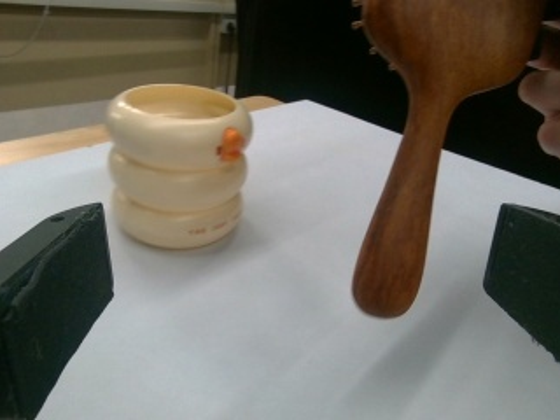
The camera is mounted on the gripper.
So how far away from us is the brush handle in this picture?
6.4 inches.
